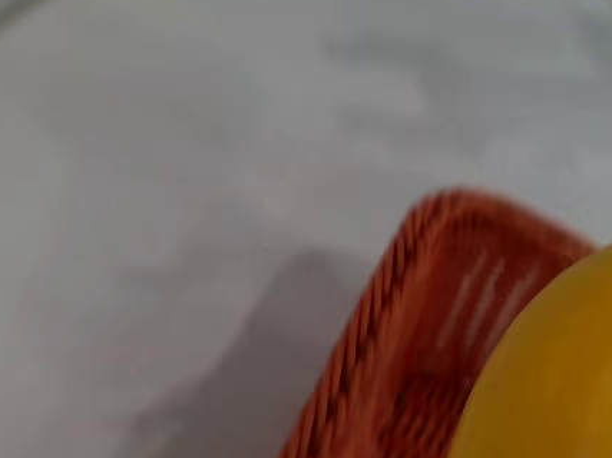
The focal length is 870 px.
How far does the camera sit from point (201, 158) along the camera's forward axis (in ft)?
1.829

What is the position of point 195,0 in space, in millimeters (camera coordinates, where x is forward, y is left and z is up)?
(639, 80, 167)

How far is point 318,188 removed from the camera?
1.863 ft

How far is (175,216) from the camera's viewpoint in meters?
0.526

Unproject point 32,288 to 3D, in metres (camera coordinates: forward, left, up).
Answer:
(0.474, 0.148, -0.032)

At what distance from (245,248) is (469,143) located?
19.8 cm

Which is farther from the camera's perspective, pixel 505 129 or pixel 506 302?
pixel 505 129

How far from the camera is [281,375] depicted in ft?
1.587

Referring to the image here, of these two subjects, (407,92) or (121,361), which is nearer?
(121,361)

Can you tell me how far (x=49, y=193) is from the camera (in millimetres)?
511

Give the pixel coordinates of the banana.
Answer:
(572, 432)

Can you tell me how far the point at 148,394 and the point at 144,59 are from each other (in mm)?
245

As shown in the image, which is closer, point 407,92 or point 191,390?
point 191,390

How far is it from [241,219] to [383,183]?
0.106 meters

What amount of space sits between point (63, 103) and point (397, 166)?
0.223 metres

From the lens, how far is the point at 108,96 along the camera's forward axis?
0.566 metres

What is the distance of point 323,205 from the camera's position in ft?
1.841

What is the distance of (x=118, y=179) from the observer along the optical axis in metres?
0.531
